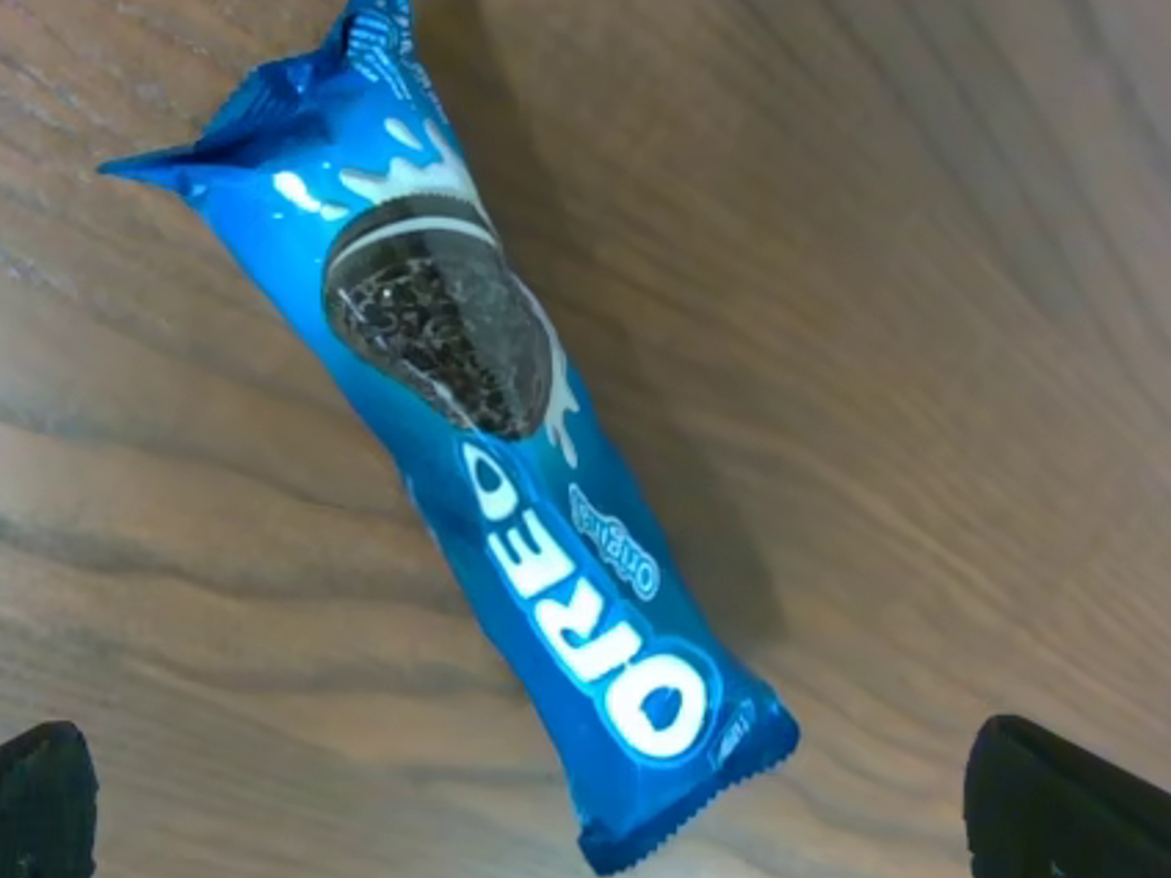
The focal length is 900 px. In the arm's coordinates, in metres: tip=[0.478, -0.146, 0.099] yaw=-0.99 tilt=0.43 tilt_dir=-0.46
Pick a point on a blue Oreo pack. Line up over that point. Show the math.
Blue Oreo pack: at (324, 178)
Spot straight below the gripper: (335, 523)
Error right in the image ≈ -0.006 m
Error up in the image ≈ 0.067 m
Image right, in the arm's axes = (cos(yaw), sin(yaw)) = (cos(-0.99), sin(-0.99)) = (0.549, -0.836)
Image up, in the arm's axes = (-sin(yaw), cos(yaw)) = (0.836, 0.549)
Move = error right × image right + error up × image up = -0.006 × (0.549, -0.836) + 0.067 × (0.836, 0.549) = (0.053, 0.042) m
Target = tip + move = (0.478, -0.146) + (0.053, 0.042) = (0.531, -0.104) m
Distance to move = √(0.053² + 0.042²) = 0.068 m
Lined up before moving (within 0.02 m)? 0.068 ≥ 0.02, so no
